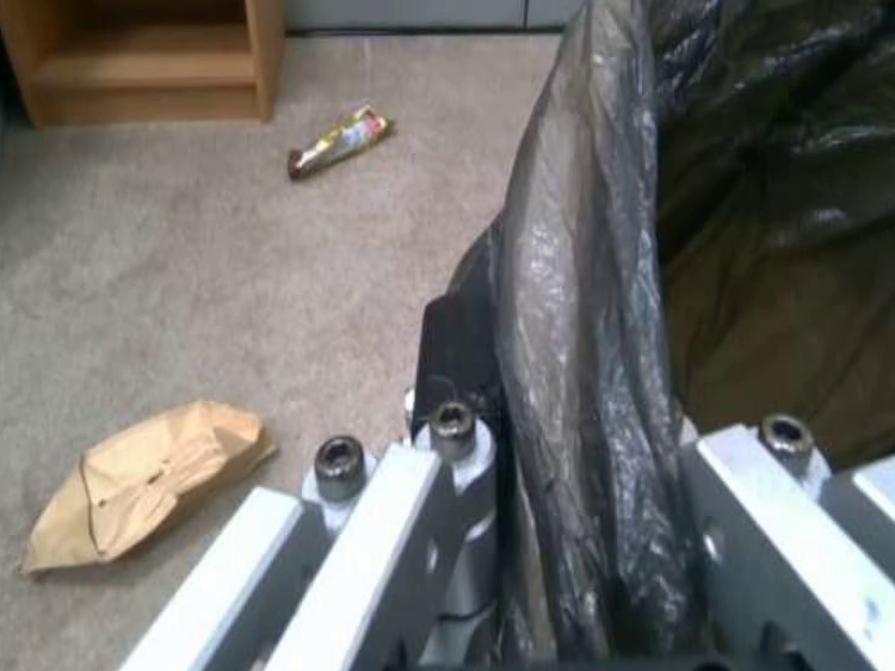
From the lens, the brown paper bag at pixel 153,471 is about 515 mm away.
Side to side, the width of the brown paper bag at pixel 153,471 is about 85 mm.
